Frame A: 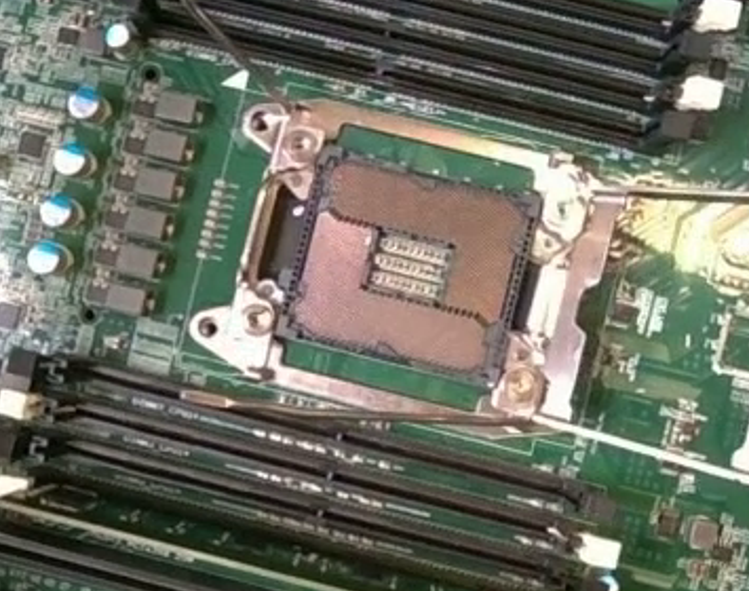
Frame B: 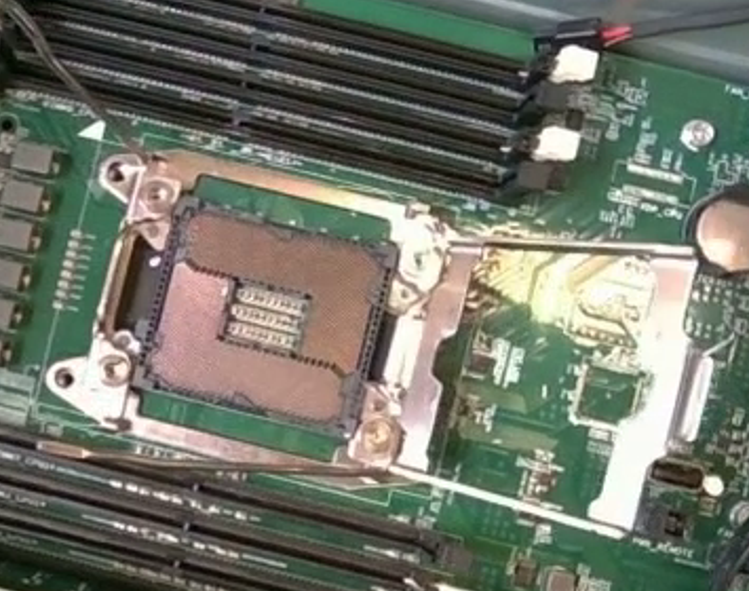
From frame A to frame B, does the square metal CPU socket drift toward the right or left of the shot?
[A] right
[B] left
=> B
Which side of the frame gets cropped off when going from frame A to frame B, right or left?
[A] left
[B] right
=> A
